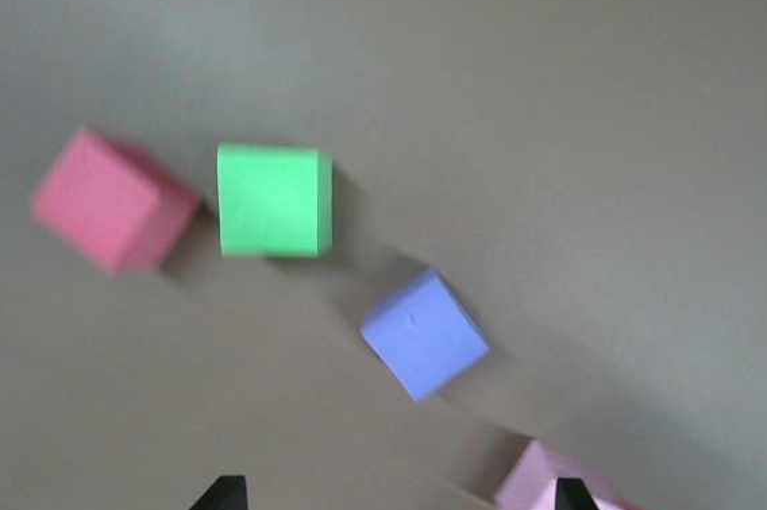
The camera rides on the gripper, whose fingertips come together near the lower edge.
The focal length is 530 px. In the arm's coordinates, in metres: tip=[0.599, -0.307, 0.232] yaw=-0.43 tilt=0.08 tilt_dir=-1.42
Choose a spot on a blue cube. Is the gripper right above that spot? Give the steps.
Blue cube: at (421, 333)
Spot straight below the gripper: (405, 364)
Offset right in the picture ~ 0.011 m
Offset up in the picture ~ 0.020 m
Picture right, in the arm's axes = (cos(yaw), sin(yaw)) = (cos(-0.43), sin(-0.43)) = (0.909, -0.417)
Picture up, in the arm's axes = (-sin(yaw), cos(yaw)) = (0.417, 0.909)
Move = offset right * picture right + offset up * picture up = 0.011 * (0.909, -0.417) + 0.020 * (0.417, 0.909) = (0.018, 0.014) m
New position = tip + move = (0.599, -0.307) + (0.018, 0.014) = (0.617, -0.293) m
Distance to move = sqrt(0.018**2 + 0.014**2) = 0.023 m
Lined up (within 0.02 m)? 0.023 >= 0.02, so no
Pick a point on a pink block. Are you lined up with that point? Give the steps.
Pink block: at (107, 196)
Spot straight below the gripper: (405, 364)
Offset right in the picture ~ -0.178 m
Offset up in the picture ~ 0.110 m
Picture right, in the arm's axes = (cos(yaw), sin(yaw)) = (cos(-0.43), sin(-0.43)) = (0.909, -0.417)
Picture up, in the arm's axes = (-sin(yaw), cos(yaw)) = (0.417, 0.909)
Move = offset right * picture right + offset up * picture up = -0.178 * (0.909, -0.417) + 0.110 * (0.417, 0.909) = (-0.116, 0.174) m
New position = tip + move = (0.599, -0.307) + (-0.116, 0.174) = (0.483, -0.133) m
Distance to move = sqrt((-0.116)**2 + 0.174**2) = 0.209 m
Lined up (within 0.02 m)? 0.209 >= 0.02, so no
